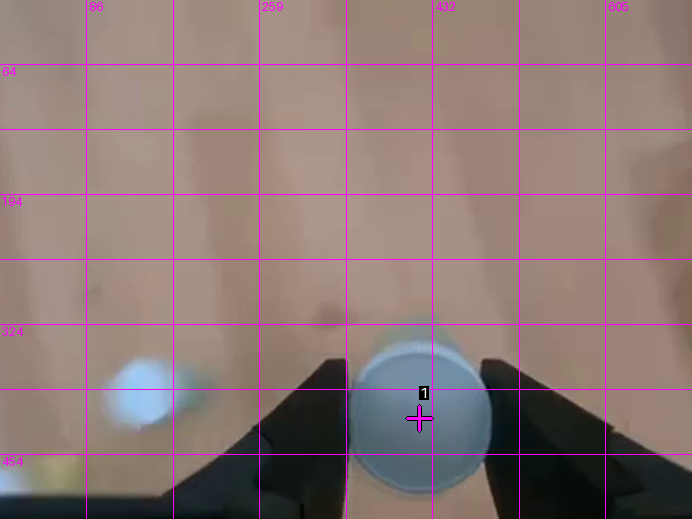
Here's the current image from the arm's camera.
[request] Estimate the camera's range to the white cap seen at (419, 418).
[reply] About 3.7 inches.
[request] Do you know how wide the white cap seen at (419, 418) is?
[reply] About 1.0 inches.
